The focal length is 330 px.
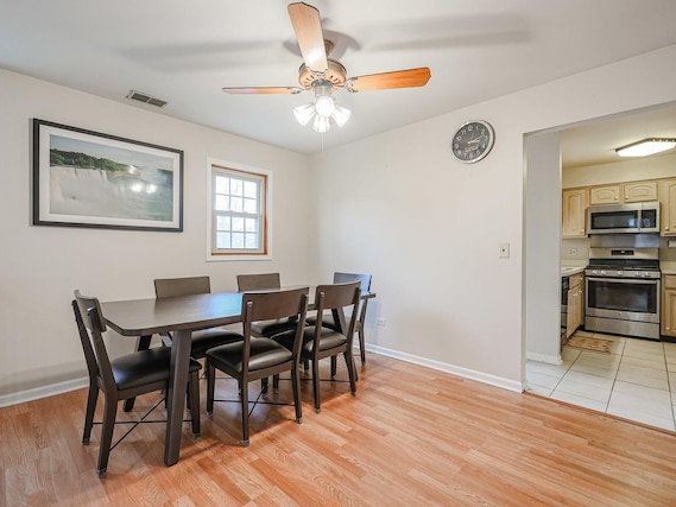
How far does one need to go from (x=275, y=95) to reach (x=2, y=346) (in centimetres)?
275

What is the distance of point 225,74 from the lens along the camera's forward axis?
7.89 ft

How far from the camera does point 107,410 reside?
64.7 inches

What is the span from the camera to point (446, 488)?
1631 mm

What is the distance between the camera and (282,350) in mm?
2189

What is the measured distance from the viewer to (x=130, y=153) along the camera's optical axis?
289cm

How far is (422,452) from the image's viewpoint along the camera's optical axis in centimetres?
190

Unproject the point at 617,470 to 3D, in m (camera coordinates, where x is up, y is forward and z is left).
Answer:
(-1.13, 1.79, -1.45)

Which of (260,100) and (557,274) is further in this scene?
(557,274)

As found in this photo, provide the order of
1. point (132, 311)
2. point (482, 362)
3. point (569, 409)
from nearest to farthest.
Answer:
1. point (132, 311)
2. point (569, 409)
3. point (482, 362)

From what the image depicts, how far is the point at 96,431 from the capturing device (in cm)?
202

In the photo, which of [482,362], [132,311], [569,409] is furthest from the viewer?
[482,362]

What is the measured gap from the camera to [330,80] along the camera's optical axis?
2.10 meters

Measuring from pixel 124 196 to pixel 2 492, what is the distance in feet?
7.00

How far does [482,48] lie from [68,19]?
2.44 m

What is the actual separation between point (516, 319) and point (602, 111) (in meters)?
1.62

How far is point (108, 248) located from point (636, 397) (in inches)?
175

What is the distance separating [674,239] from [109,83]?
6600mm

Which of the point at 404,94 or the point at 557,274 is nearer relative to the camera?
the point at 404,94

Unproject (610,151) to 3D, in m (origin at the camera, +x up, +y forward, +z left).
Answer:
(1.27, 4.29, -3.39)

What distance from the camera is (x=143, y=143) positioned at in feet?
9.71

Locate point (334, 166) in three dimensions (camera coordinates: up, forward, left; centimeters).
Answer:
(109, 418, 5)
